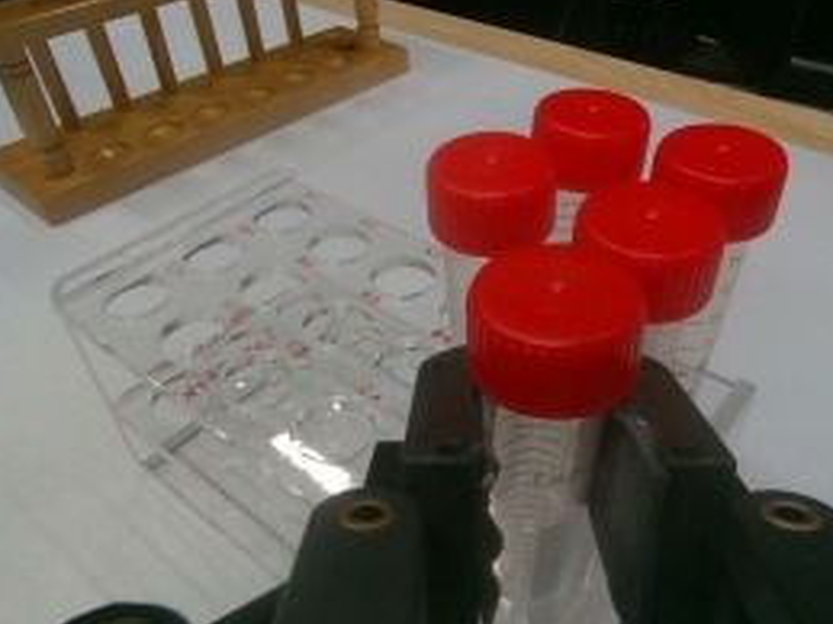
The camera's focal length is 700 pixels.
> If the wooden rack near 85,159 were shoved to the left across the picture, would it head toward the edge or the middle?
the edge
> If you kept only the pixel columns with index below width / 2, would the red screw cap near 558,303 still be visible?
no
